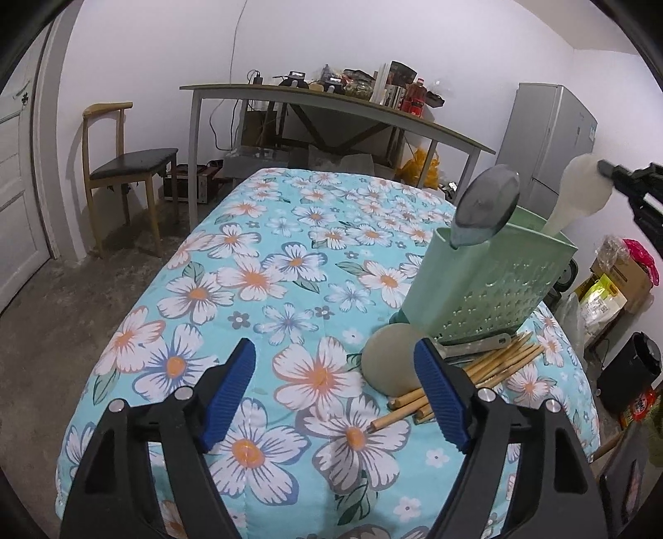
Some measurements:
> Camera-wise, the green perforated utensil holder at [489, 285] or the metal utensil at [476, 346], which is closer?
The green perforated utensil holder
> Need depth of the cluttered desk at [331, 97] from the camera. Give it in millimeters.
685 millimeters
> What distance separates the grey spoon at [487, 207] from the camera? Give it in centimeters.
11.4 centimeters
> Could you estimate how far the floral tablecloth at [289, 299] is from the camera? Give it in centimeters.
22.8 centimeters
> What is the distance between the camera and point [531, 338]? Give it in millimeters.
254 millimeters
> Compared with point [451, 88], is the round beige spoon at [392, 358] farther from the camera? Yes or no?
No
